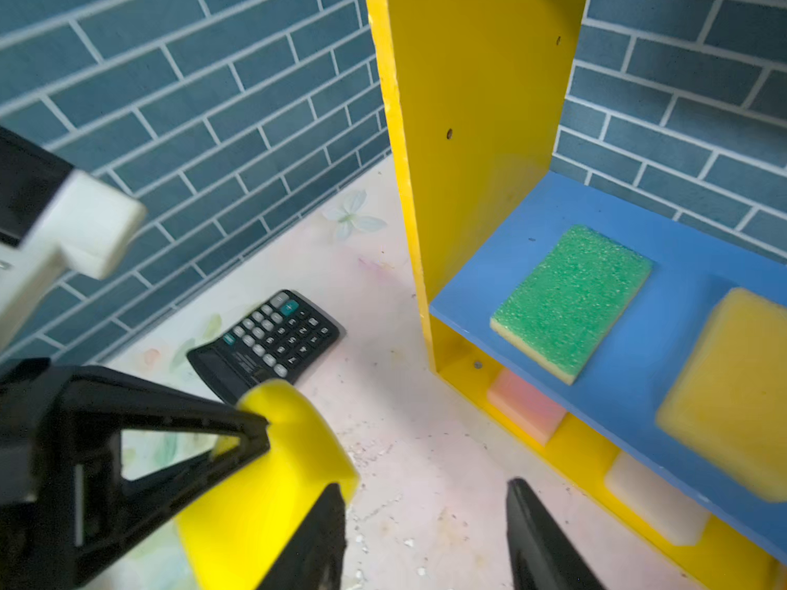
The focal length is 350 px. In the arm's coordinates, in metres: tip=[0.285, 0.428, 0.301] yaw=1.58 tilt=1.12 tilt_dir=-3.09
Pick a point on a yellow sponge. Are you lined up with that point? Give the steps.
Yellow sponge: pixel (753, 401)
Going straight down, the gripper lands at: (448, 558)
Offset right in the image ≈ 0.192 m
Offset up in the image ≈ 0.061 m
Image right, in the arm's axes = (cos(yaw), sin(yaw)) = (cos(1.58), sin(1.58)) = (-0.009, 1.000)
Image up, in the arm's axes = (-sin(yaw), cos(yaw)) = (-1.000, -0.009)
Move = offset right × image right + offset up × image up = 0.192 × (-0.009, 1.000) + 0.061 × (-1.000, -0.009) = (-0.063, 0.191) m
Target = tip + move = (0.285, 0.428) + (-0.063, 0.191) = (0.222, 0.619) m
Distance to move = √((-0.063)² + 0.191²) = 0.201 m
Lined up (within 0.02 m)? 0.201 ≥ 0.02, so no
